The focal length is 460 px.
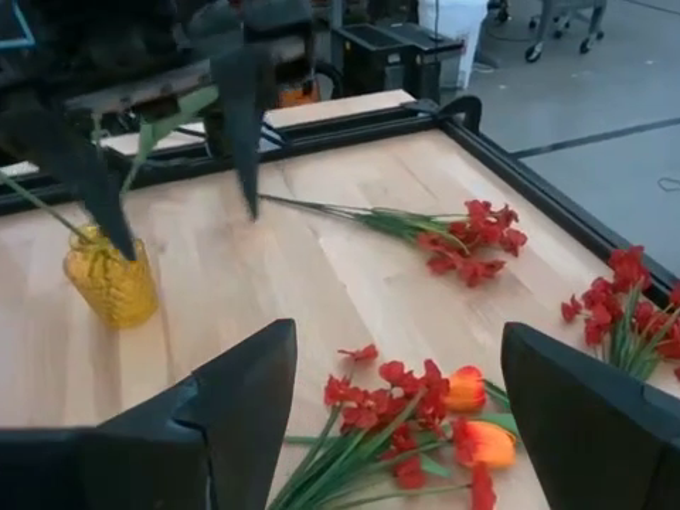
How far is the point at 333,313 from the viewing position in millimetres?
482

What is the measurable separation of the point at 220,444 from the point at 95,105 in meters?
0.219

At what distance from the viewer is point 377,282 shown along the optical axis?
1.689ft

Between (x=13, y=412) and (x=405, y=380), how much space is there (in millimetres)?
341

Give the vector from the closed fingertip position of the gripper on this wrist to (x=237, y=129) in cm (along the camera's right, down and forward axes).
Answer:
(-6.5, -8.0, 11.5)

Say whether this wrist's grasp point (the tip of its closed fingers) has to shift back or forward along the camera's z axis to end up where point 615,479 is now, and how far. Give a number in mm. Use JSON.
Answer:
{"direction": "back", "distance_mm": 44}

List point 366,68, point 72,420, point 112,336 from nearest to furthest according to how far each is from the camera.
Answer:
point 72,420 → point 112,336 → point 366,68

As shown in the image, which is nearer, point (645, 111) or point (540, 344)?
point (540, 344)

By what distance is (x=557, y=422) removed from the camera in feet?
0.260

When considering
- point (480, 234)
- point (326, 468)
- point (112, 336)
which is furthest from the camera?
point (480, 234)

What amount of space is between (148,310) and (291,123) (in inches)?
17.49

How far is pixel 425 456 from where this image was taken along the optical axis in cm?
34.7

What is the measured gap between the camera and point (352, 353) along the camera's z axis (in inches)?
17.08

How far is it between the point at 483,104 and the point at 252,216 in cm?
296.3

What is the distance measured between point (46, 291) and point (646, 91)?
11.742 feet

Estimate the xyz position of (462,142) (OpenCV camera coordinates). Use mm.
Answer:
(204, -187, 751)

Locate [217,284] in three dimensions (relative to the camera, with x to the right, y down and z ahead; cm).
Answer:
(-13.7, 3.3, 52.1)

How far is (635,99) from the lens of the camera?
112.48 inches

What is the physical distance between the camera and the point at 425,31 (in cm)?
236.9

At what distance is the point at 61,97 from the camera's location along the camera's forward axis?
8.63 inches

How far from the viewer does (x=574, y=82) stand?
10.110 feet

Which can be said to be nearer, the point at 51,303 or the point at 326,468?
the point at 326,468

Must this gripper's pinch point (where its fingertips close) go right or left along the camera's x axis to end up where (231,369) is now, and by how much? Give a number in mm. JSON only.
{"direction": "left", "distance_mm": 33}

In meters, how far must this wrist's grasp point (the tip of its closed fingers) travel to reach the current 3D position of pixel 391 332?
0.358

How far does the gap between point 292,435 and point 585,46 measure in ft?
13.543

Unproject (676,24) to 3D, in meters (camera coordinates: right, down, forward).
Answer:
(3.093, -2.116, 4.040)

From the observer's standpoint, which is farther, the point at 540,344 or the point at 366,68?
the point at 366,68
